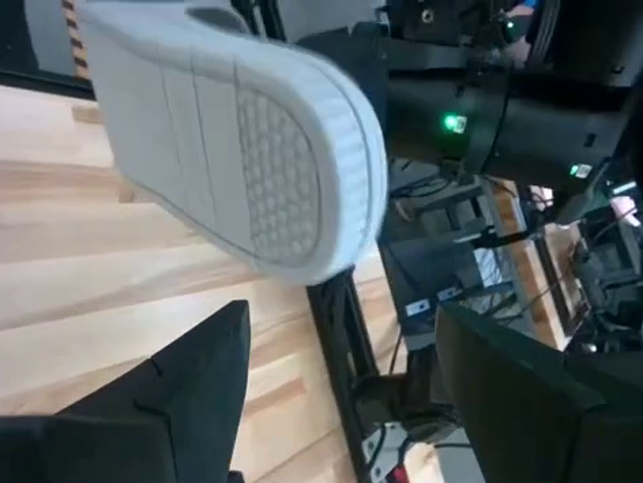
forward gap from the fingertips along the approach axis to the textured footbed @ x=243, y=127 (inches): 2.2
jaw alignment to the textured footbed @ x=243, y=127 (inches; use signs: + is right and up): -1.3, 1.6
